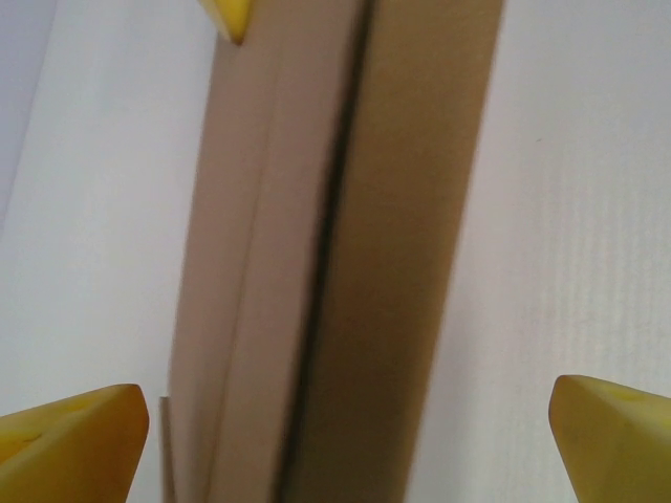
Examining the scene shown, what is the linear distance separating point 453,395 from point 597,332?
7.0cm

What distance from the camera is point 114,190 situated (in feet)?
1.11

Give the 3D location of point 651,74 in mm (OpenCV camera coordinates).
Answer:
(150, -83, 191)

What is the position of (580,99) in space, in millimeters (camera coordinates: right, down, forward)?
(123, -75, 201)

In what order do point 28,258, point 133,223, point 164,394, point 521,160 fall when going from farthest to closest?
point 28,258
point 133,223
point 164,394
point 521,160

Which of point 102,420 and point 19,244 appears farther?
point 19,244

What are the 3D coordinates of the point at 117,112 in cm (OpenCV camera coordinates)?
(-18.9, -12.2, 35.9)

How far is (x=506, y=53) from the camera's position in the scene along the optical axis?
0.22 meters

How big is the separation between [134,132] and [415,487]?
332mm

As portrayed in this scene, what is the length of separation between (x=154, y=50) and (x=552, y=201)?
341 mm

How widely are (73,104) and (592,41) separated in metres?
0.42

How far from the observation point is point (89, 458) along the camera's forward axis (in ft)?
0.25

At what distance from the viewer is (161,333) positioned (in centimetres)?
28.7

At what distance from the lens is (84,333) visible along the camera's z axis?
0.32 metres

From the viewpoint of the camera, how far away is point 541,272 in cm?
19.3

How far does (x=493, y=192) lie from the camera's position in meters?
0.21

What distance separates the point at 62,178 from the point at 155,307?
7.11 inches

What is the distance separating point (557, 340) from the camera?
18.6 cm

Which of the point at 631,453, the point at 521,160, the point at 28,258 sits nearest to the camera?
the point at 631,453

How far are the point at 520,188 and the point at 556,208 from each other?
0.02m

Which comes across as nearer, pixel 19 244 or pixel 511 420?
pixel 511 420

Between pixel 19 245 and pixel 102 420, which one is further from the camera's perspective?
pixel 19 245

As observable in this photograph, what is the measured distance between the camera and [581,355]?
7.10 inches
